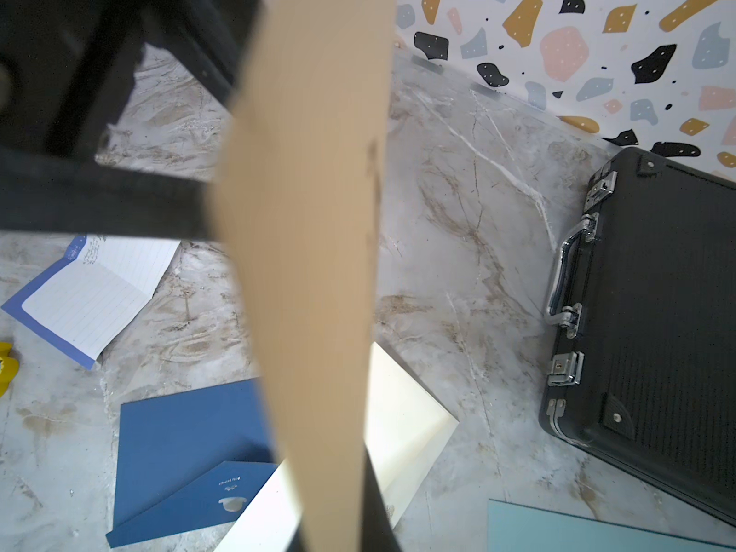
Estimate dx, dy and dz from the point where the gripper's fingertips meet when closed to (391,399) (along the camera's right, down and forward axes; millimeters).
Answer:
(27, 62, 211)

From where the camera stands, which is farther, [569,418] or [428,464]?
[428,464]

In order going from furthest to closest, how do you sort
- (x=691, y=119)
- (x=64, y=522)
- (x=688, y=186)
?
(x=691, y=119) > (x=688, y=186) > (x=64, y=522)

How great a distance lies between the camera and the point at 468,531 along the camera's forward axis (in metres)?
0.28

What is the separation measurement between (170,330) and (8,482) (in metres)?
0.18

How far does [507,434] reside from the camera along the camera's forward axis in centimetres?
30.8

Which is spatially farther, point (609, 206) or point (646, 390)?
point (609, 206)

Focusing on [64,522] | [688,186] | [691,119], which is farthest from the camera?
[691,119]

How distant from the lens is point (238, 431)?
0.29 meters

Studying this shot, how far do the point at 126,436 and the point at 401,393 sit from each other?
268 mm

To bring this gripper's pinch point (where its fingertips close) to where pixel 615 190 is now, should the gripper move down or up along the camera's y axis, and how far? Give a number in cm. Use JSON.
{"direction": "up", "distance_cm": 13.3}

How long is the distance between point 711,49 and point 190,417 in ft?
2.08

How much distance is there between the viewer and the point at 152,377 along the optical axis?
0.30 m

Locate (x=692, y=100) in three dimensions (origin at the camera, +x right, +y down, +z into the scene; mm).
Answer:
(374, -190, 384)

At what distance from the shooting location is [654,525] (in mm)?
292

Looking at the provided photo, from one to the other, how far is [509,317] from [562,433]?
109 millimetres

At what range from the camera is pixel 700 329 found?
0.948 feet

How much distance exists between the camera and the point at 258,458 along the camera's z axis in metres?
0.29

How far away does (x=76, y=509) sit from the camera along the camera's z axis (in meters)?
0.26

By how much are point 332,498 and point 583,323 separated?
30.9cm

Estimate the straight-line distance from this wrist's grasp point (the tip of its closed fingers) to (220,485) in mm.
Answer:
239

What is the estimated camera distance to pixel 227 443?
0.947 feet

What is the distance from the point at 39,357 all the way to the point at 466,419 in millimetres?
443

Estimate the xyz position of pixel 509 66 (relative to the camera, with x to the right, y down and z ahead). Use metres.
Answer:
(0.197, -0.275, 0.447)

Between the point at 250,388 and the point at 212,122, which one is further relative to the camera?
the point at 212,122

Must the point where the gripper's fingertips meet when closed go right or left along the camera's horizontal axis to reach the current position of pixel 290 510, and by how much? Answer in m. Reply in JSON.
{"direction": "left", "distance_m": 0.062}

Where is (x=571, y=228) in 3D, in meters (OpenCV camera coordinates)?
(0.240, -0.053, 0.386)
